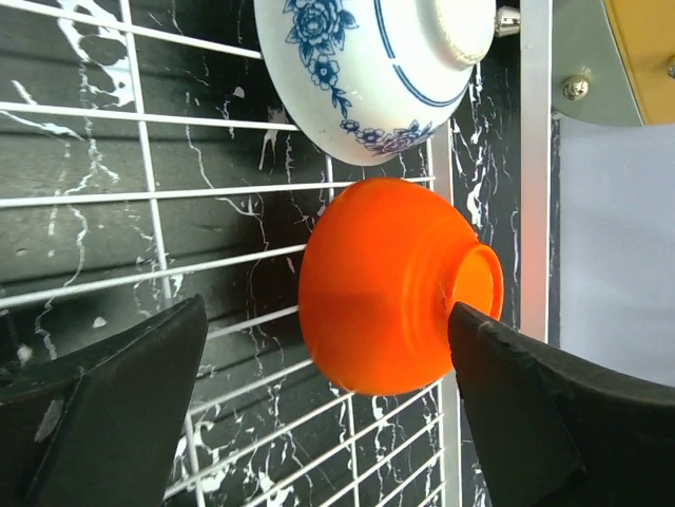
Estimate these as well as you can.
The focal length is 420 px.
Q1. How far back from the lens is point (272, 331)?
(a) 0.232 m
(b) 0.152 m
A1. a

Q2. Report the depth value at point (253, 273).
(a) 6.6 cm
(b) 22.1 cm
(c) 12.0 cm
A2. b

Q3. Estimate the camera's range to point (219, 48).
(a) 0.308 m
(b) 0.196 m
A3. b

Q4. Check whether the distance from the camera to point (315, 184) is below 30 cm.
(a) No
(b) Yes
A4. b

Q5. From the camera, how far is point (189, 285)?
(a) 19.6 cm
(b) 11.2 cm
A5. a

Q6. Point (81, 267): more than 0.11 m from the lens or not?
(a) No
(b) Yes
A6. b

